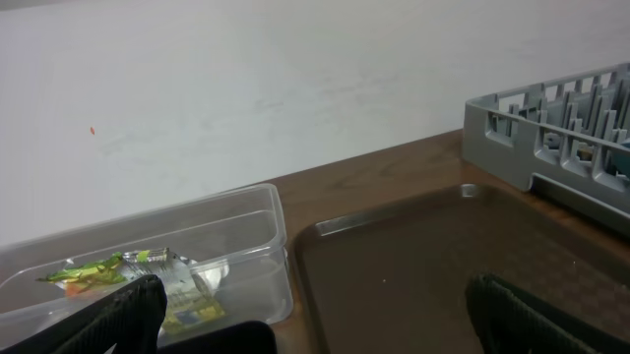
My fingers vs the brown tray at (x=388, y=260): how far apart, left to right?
8.2 centimetres right
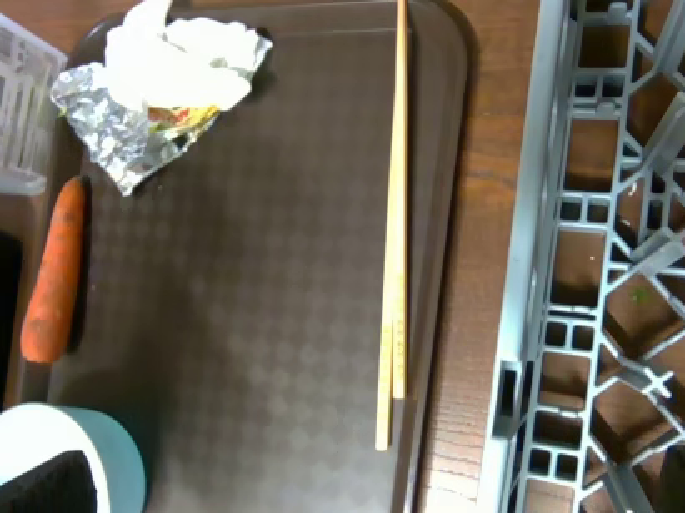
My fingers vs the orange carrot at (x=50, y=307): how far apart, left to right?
23.2 centimetres left
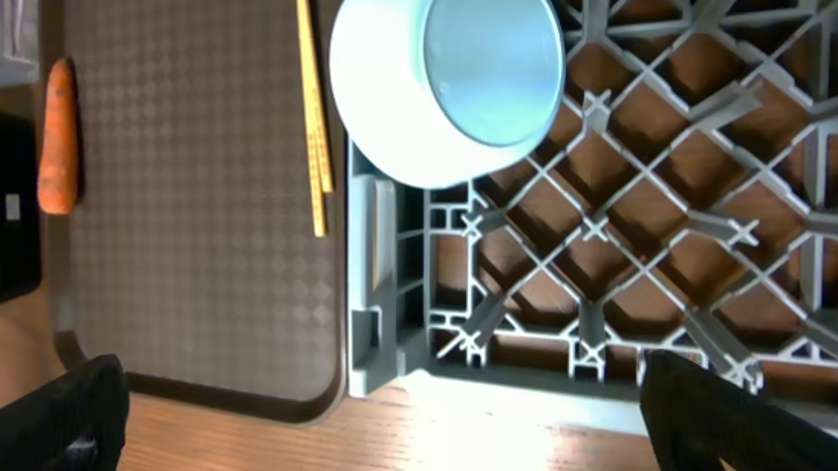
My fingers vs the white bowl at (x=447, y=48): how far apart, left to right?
2.2 centimetres right
